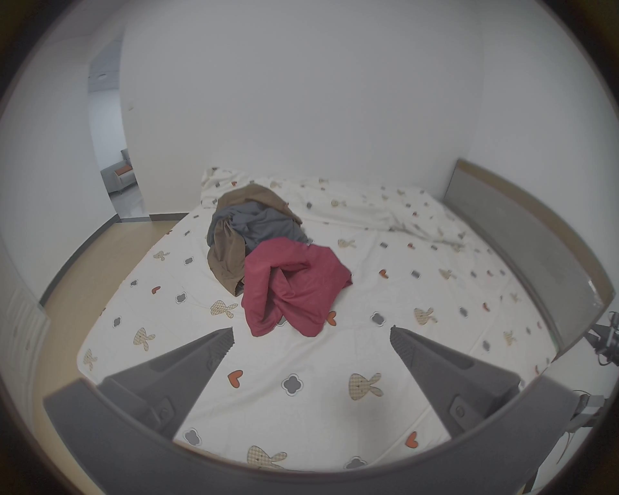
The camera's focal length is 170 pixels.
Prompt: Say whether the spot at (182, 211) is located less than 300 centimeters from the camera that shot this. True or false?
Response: true

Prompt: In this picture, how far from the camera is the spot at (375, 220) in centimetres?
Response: 81.4 centimeters or so.

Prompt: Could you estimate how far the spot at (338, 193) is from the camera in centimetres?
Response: 97.9 centimeters, roughly.

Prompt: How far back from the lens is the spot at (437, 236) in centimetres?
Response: It's roughly 72.8 centimeters from the lens.

